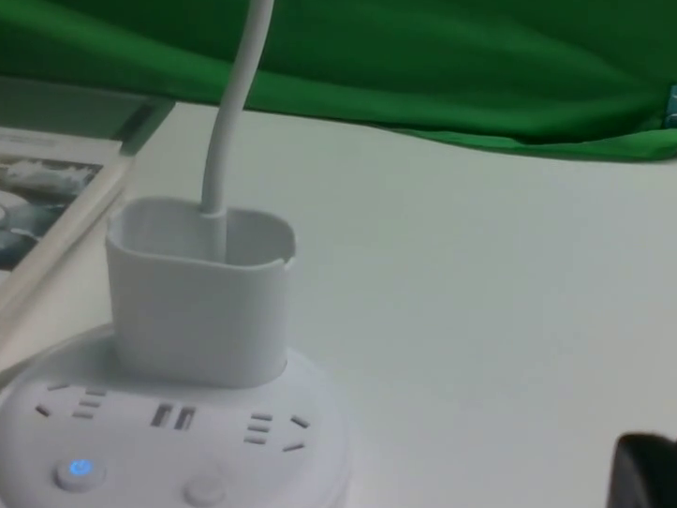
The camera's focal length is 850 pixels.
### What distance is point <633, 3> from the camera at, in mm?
The distance between the camera and point <633, 3> comes out to 562 mm.

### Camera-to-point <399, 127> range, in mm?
From where the picture was taken, point <399, 127> is about 608 mm away.

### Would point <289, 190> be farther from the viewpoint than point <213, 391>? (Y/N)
Y

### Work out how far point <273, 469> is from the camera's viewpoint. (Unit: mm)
The camera is separated from point <273, 469> by 288 mm.

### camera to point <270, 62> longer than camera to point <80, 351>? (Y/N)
Y

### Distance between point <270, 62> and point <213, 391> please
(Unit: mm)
The direct distance between point <270, 62> and point <213, 391> works out to 341 mm.

